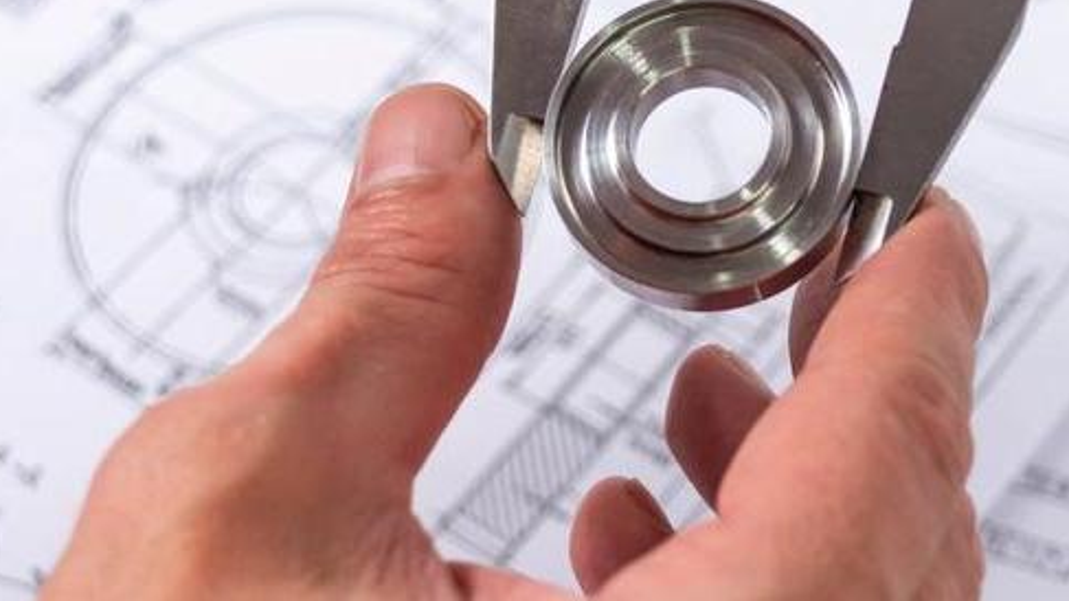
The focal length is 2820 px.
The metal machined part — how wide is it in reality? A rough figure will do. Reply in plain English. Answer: A grasp on the metal machined part requires a jaw opening of about 38 mm.
